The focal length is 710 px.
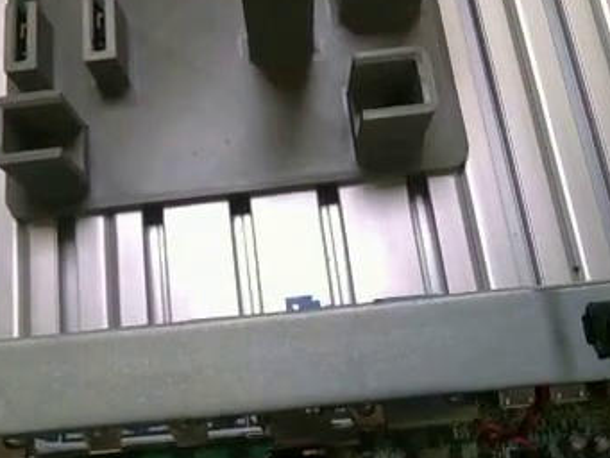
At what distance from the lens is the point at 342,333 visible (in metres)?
0.12

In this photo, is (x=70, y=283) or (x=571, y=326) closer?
(x=571, y=326)

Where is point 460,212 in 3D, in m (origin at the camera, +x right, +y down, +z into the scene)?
(0.067, -0.008, 0.312)

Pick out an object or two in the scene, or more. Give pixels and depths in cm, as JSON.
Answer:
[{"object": "case wall", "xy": [213, 356], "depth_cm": 12.3}]

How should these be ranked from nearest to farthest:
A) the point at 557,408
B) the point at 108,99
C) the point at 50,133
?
the point at 557,408
the point at 50,133
the point at 108,99

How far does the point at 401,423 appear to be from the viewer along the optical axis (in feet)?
0.53

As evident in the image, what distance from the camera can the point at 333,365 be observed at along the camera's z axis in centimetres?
12.3

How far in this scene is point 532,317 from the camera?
12.6 cm

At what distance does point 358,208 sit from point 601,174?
0.354 ft

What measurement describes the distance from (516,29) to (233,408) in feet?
0.90

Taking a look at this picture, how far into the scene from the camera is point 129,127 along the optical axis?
1.026 feet

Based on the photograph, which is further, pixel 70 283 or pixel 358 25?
pixel 358 25

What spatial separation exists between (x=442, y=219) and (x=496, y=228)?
0.075 feet

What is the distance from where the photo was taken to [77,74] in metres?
0.32

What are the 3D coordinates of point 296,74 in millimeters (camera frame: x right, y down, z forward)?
(-4, -71, 322)

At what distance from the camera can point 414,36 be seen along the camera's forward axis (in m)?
0.33

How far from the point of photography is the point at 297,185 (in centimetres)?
31.1

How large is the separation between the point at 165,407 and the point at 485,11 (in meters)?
0.28
